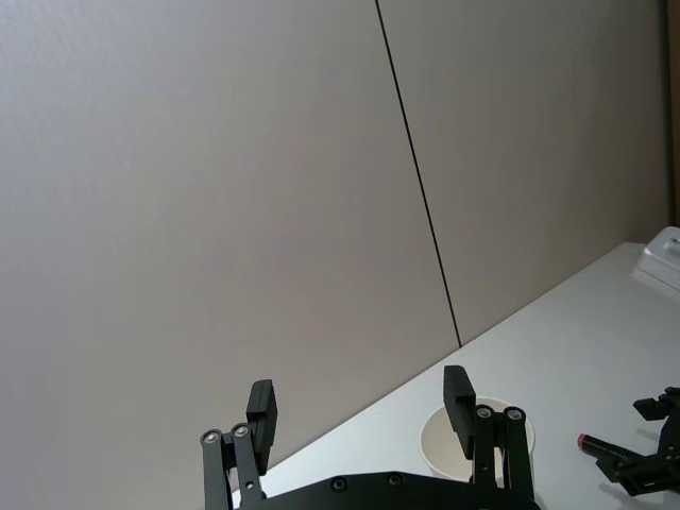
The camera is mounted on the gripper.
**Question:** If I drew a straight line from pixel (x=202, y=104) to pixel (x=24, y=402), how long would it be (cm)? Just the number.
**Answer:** 32.7

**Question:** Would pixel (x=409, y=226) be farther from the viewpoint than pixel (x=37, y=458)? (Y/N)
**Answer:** Y

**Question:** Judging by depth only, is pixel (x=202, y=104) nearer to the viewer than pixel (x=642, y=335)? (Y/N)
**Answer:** Y

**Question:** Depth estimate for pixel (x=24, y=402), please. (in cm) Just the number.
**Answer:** 37.9

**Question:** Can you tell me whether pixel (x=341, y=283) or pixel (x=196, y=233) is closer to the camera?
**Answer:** pixel (x=196, y=233)

